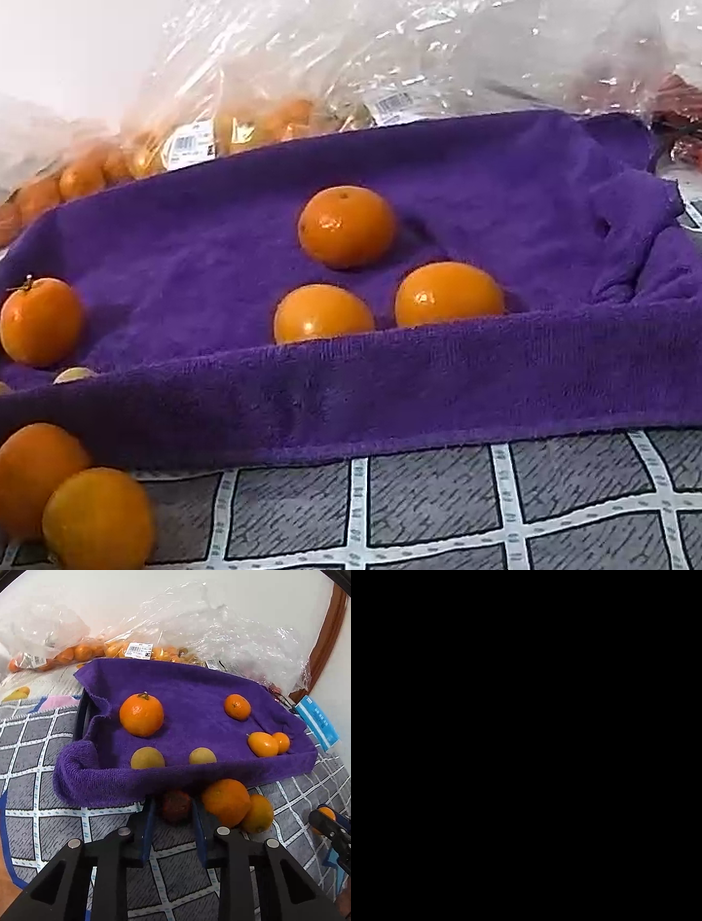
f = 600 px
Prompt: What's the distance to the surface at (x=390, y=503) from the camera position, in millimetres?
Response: 158

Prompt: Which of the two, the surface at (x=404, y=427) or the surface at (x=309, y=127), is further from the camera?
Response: surface at (x=309, y=127)

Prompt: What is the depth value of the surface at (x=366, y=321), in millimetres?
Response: 192

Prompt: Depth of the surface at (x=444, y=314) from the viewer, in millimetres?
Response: 188

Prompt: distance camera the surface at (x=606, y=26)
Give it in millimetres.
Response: 308

